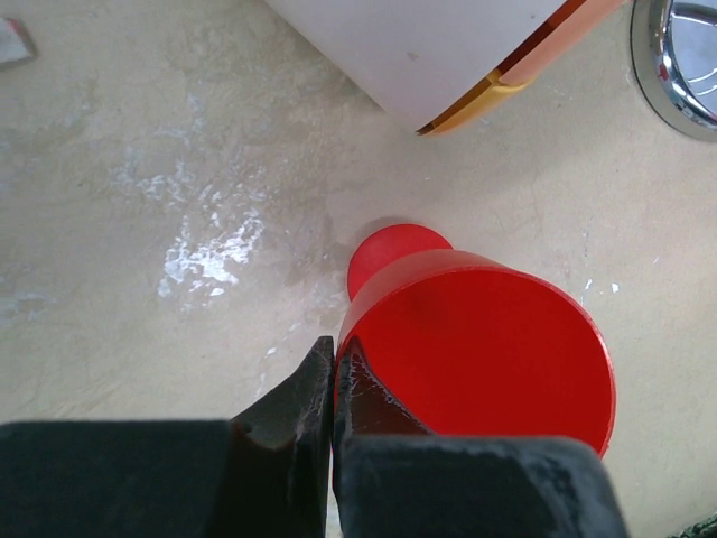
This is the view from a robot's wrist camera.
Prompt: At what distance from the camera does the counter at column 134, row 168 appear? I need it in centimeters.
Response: 26.2

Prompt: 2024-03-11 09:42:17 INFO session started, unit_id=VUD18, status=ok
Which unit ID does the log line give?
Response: The log line gives the unit ID as VUD18.

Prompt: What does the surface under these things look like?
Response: A worn beige surface with whitish marks

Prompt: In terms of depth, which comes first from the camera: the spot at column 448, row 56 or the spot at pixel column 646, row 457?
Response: spot at column 448, row 56

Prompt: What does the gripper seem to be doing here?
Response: It seems to be gripping the rim of a red cup-like object, perhaps to pick it up or set it down.

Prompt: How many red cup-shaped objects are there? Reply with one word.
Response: One

